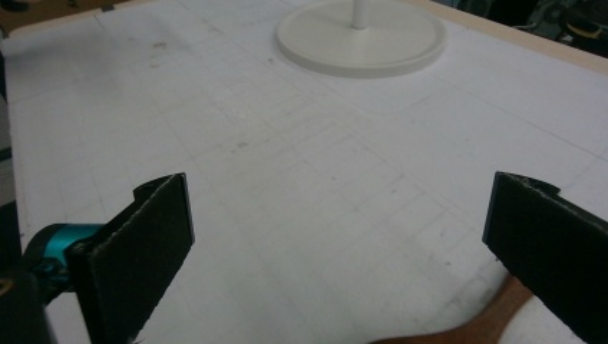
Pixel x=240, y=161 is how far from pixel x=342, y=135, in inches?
3.4
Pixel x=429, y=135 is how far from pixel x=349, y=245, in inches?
5.0
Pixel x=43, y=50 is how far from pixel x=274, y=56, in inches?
12.0
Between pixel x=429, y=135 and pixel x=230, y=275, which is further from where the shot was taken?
pixel x=429, y=135
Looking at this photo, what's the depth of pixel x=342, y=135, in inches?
10.4
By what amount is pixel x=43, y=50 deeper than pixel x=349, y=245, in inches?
8.3
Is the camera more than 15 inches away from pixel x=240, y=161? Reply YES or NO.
NO
